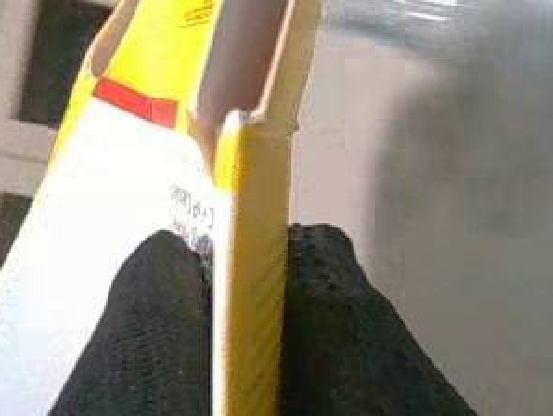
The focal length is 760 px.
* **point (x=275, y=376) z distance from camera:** 6.9cm
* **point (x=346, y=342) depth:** 6.8cm
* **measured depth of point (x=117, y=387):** 6.3cm
